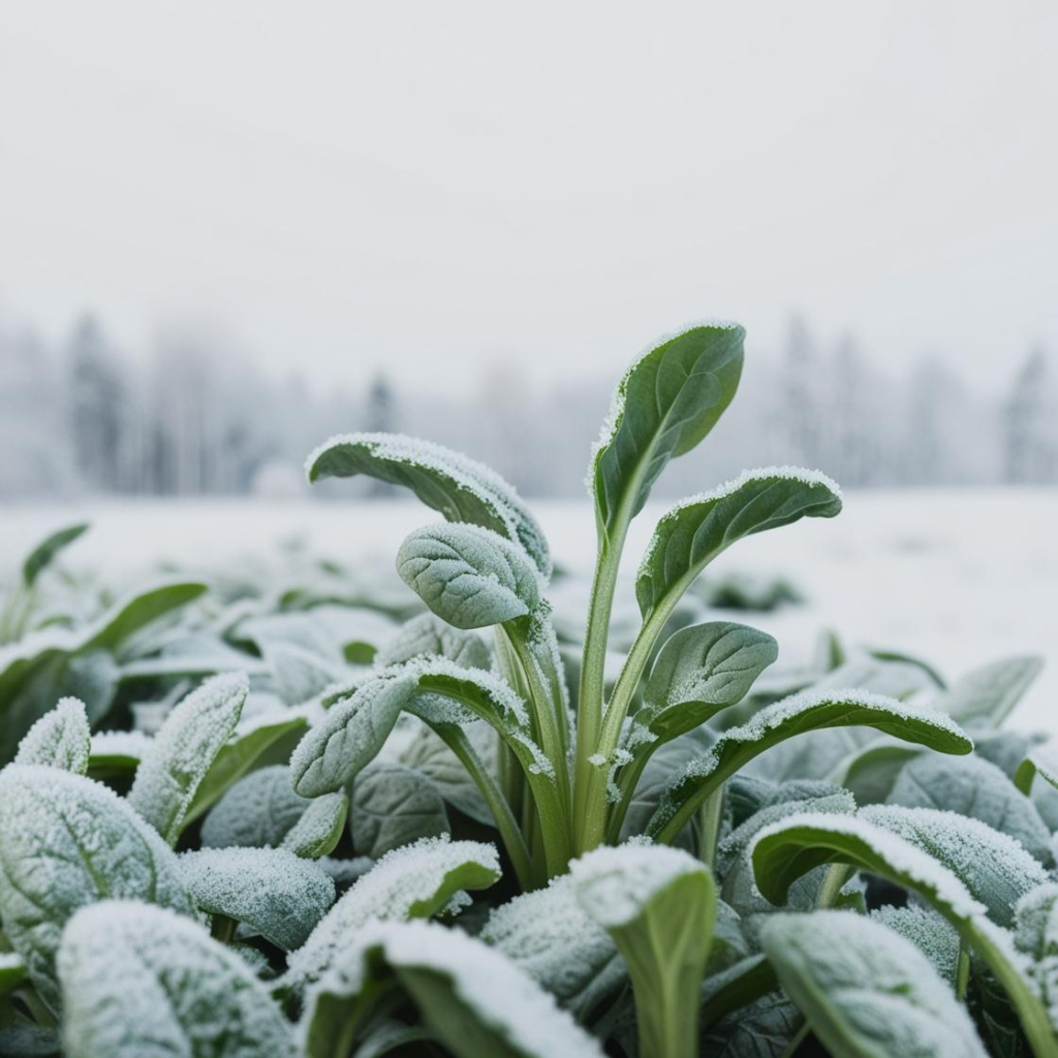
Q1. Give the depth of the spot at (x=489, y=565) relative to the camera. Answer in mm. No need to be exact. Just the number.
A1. 337

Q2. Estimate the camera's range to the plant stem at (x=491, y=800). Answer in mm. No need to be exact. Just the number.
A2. 376

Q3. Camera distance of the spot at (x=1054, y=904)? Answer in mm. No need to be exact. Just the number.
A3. 316

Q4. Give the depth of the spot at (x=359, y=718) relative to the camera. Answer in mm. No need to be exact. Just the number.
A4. 327

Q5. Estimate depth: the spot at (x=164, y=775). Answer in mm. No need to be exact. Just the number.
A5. 369

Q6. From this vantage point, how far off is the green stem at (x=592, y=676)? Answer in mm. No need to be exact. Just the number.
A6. 371

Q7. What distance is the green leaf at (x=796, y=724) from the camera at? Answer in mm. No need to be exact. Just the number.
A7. 355

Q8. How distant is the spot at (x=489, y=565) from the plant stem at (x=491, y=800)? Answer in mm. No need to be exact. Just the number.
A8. 73

